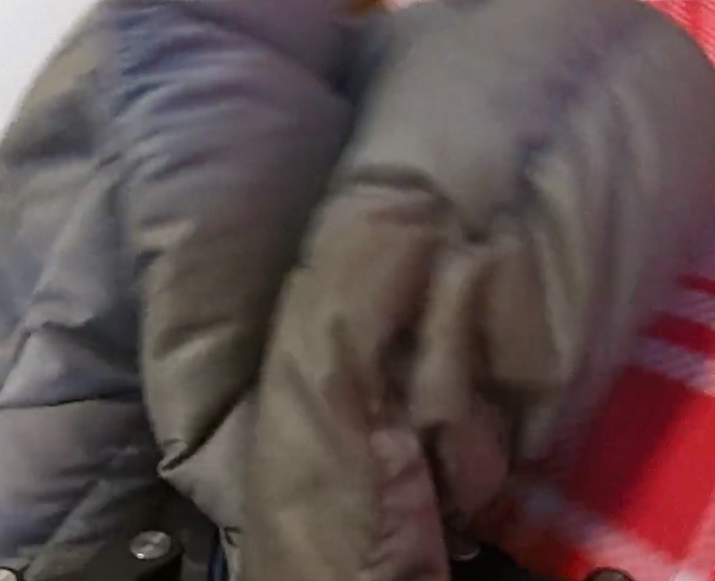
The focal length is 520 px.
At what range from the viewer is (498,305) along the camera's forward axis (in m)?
0.07

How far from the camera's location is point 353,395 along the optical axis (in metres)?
0.07

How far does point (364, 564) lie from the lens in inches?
2.27

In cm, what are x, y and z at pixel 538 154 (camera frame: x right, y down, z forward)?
(3.1, -2.3, 8.1)

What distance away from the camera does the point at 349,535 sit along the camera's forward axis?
0.196 ft

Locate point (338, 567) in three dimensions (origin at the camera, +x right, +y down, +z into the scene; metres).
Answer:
(-0.002, 0.034, 0.058)

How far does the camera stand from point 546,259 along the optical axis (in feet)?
0.26

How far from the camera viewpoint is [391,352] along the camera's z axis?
74mm

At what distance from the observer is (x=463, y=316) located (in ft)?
0.24

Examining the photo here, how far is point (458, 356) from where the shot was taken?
72 millimetres

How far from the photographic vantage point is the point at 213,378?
3.29 inches

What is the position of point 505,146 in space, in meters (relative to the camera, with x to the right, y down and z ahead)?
(0.025, -0.024, 0.081)
